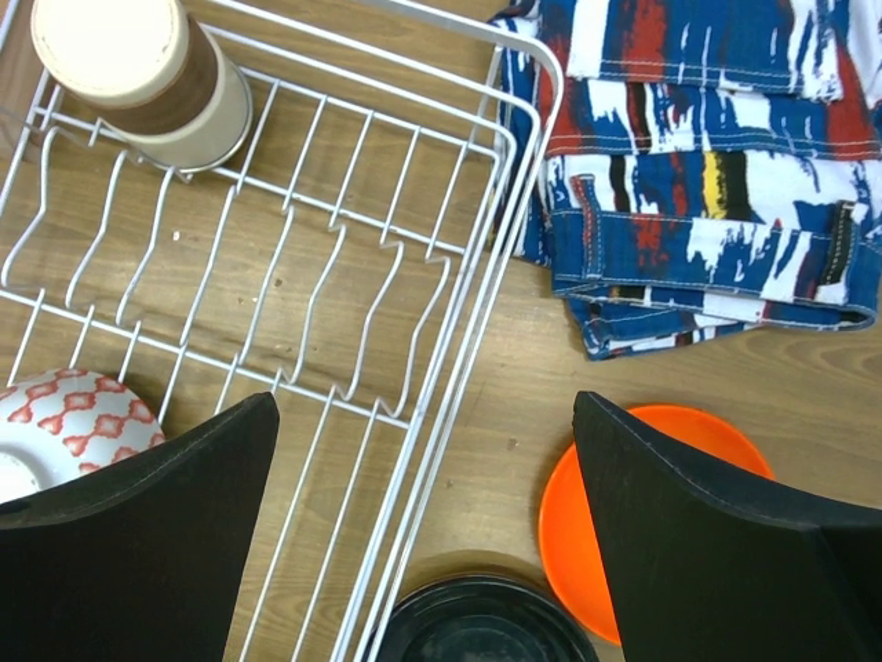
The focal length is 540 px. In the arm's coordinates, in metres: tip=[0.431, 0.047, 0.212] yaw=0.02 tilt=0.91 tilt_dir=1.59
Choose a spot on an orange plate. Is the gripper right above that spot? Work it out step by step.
Orange plate: pixel (568, 548)
Going straight down, the gripper lands at: (434, 378)
Gap right in the picture ~ 0.082 m
Gap up in the picture ~ -0.105 m
Picture right, in the arm's axes = (cos(yaw), sin(yaw)) = (cos(0.02), sin(0.02)) = (1.000, 0.020)
Picture up, in the arm's axes = (-sin(yaw), cos(yaw)) = (-0.020, 1.000)
Move = gap right * picture right + gap up * picture up = 0.082 * (1.000, 0.020) + (-0.105) * (-0.020, 1.000) = (0.084, -0.103) m
New position = tip + move = (0.431, 0.047) + (0.084, -0.103) = (0.515, -0.056) m
Length of the move = sqrt(0.084**2 + (-0.103)**2) = 0.133 m
Lined up (within 0.02 m)? 0.133 >= 0.02, so no
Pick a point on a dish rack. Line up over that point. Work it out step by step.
Dish rack: pixel (323, 272)
Going straight down, the gripper lands at: (434, 378)
Gap right in the picture ~ -0.070 m
Gap up in the picture ~ 0.067 m
Picture right, in the arm's axes = (cos(yaw), sin(yaw)) = (cos(0.02), sin(0.02)) = (1.000, 0.020)
Picture up, in the arm's axes = (-sin(yaw), cos(yaw)) = (-0.020, 1.000)
Move = gap right * picture right + gap up * picture up = -0.070 * (1.000, 0.020) + 0.067 * (-0.020, 1.000) = (-0.071, 0.066) m
New position = tip + move = (0.431, 0.047) + (-0.071, 0.066) = (0.360, 0.113) m
Length of the move = sqrt((-0.071)**2 + 0.066**2) = 0.097 m
Lined up to begin with (within 0.02 m)? 0.097 >= 0.02, so no
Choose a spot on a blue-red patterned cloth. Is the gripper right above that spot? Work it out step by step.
Blue-red patterned cloth: pixel (706, 207)
Going straight down, the gripper lands at: (434, 378)
Gap right in the picture ~ 0.155 m
Gap up in the picture ~ 0.097 m
Picture right, in the arm's axes = (cos(yaw), sin(yaw)) = (cos(0.02), sin(0.02)) = (1.000, 0.020)
Picture up, in the arm's axes = (-sin(yaw), cos(yaw)) = (-0.020, 1.000)
Move = gap right * picture right + gap up * picture up = 0.155 * (1.000, 0.020) + 0.097 * (-0.020, 1.000) = (0.153, 0.100) m
New position = tip + move = (0.431, 0.047) + (0.153, 0.100) = (0.584, 0.147) m
Length of the move = sqrt(0.153**2 + 0.100**2) = 0.183 m
Lined up (within 0.02 m)? 0.183 >= 0.02, so no
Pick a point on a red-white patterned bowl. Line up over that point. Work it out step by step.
Red-white patterned bowl: pixel (72, 421)
Going straight down, the gripper lands at: (434, 378)
Gap right in the picture ~ -0.186 m
Gap up in the picture ~ -0.018 m
Picture right, in the arm's axes = (cos(yaw), sin(yaw)) = (cos(0.02), sin(0.02)) = (1.000, 0.020)
Picture up, in the arm's axes = (-sin(yaw), cos(yaw)) = (-0.020, 1.000)
Move = gap right * picture right + gap up * picture up = -0.186 * (1.000, 0.020) + (-0.018) * (-0.020, 1.000) = (-0.186, -0.022) m
New position = tip + move = (0.431, 0.047) + (-0.186, -0.022) = (0.245, 0.025) m
Length of the move = sqrt((-0.186)**2 + (-0.022)**2) = 0.187 m
Lined up to begin with (within 0.02 m)? 0.187 >= 0.02, so no
